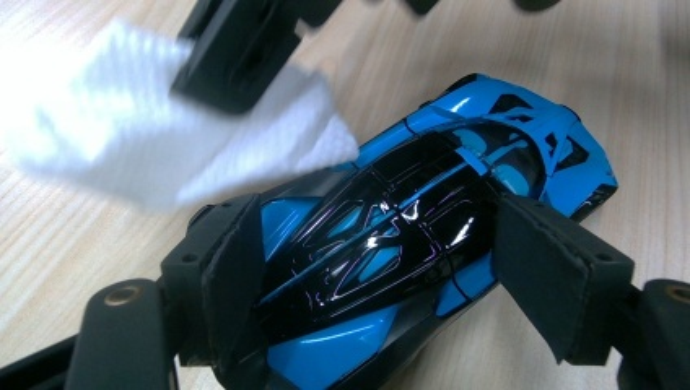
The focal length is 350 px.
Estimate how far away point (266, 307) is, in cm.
8.4
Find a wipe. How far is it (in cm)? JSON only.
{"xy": [104, 132], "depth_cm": 9.7}
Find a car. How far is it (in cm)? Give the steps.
Pixel: (379, 225)
Edges: (332, 167), (456, 318)
Apparent span = sqrt((456 - 332)^2 + (318 - 167)^2) = 195 px
True span ≈ 5.2 cm
Depth = focal length * true span / apparent span = 350 * 5.2 / 195 = 9.3 cm
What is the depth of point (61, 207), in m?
0.141
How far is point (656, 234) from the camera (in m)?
0.129
